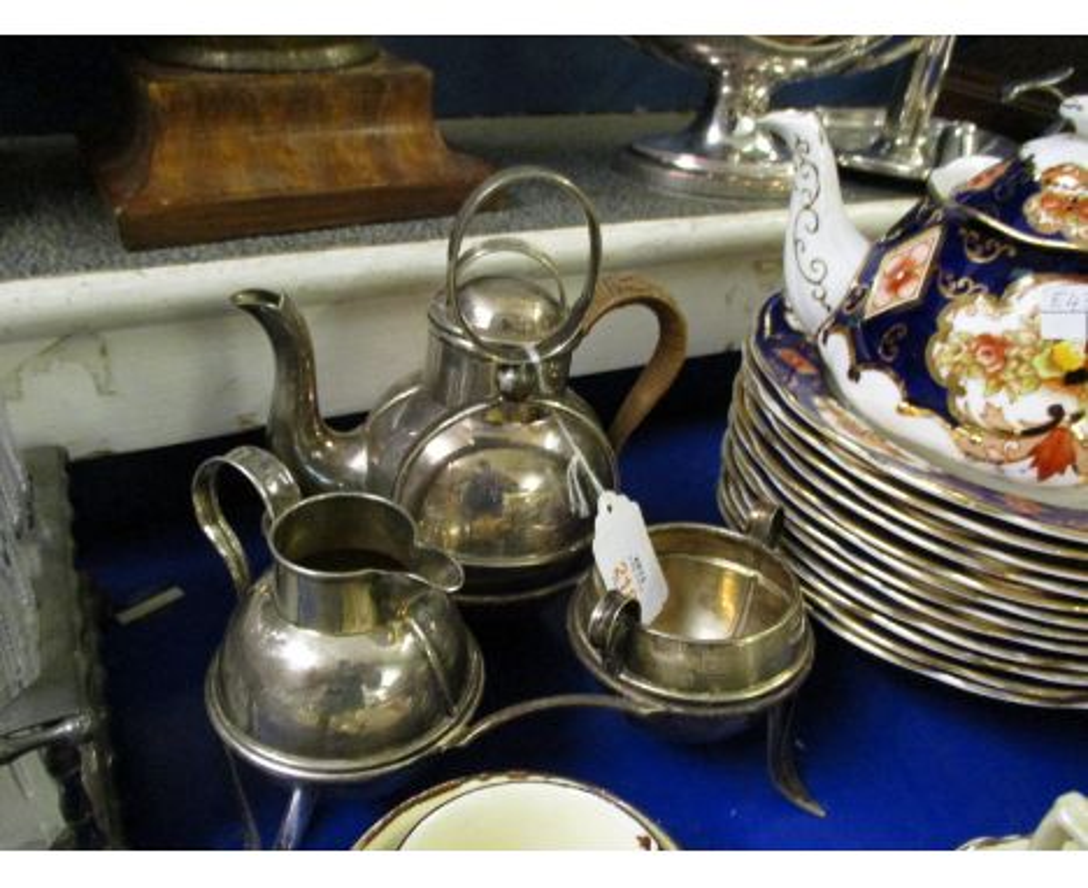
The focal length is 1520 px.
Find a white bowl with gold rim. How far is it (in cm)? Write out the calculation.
Position in the image: (514, 819)
Edge pixels: (375, 824), (675, 844)
Size in the image = √((675 - 375)² + (844 - 824)²) = 301 px
True size ≈ 11.4 cm
Distance from the camera = focal length × true size / size in the image = 1520 × 11.4 / 301 = 57.6 cm
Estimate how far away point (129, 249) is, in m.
0.715
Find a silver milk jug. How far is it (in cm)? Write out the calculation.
Position in the image: (335, 633)
Edge pixels: (254, 447), (389, 770)
Size in the image = √((389 - 254)² + (770 - 447)²) = 350 px
True size ≈ 13.5 cm
Distance from the camera = focal length × true size / size in the image = 1520 × 13.5 / 350 = 58.6 cm
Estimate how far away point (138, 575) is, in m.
0.750
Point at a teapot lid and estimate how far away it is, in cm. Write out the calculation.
Position in the image: (503, 310)
Edge pixels: (431, 312), (568, 310)
Size in the image = √((568 - 431)² + (312 - 310)²) = 137 px
True size ≈ 5.9 cm
Distance from the camera = focal length × true size / size in the image = 1520 × 5.9 / 137 = 65.5 cm
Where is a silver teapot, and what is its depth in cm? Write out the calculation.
Position in the image: (484, 410)
Edge pixels: (308, 489), (642, 280)
Size in the image = √((642 - 308)² + (489 - 280)²) = 394 px
True size ≈ 17.3 cm
Distance from the camera = focal length × true size / size in the image = 1520 × 17.3 / 394 = 66.7 cm
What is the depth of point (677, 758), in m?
0.664
